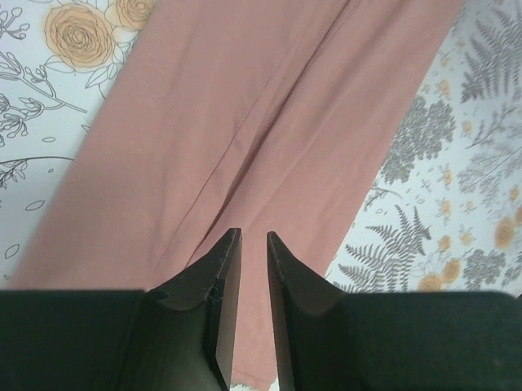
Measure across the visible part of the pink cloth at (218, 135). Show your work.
Actual size ≈ 23.0 cm
Edges: (115, 84), (359, 205)
Size in the image = √((359 - 115)² + (205 - 84)²) = 272 px
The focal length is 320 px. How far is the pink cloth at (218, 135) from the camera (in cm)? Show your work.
Depth = focal length × actual size / size in the image = 320 × 23.0 / 272 = 27.1 cm
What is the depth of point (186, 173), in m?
0.238
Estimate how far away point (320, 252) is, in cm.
29.7
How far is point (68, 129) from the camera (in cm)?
20.4
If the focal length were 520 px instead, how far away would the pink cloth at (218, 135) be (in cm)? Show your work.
Depth = focal length × actual size / size in the image = 520 × 23.0 / 272 = 44.0 cm
